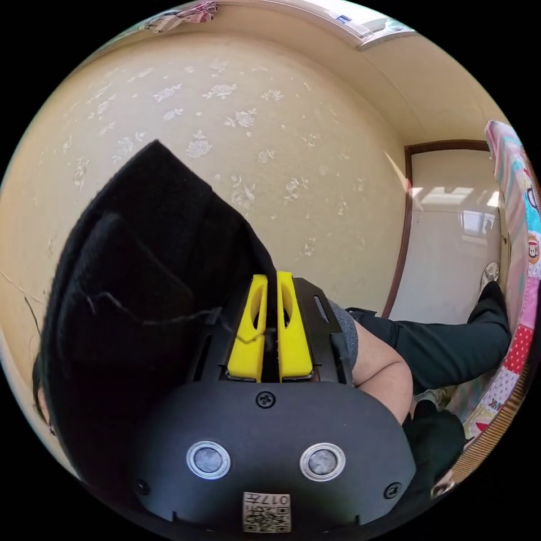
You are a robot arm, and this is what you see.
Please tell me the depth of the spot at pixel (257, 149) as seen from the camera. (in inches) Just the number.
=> 18.5
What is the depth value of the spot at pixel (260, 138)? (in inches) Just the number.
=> 18.1
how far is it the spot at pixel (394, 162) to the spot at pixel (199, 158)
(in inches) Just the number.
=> 51.7
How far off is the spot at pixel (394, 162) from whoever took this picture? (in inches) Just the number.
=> 31.4
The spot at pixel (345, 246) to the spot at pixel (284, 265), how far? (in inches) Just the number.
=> 14.2
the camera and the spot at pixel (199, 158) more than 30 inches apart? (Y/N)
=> N
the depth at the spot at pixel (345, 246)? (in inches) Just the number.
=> 29.8
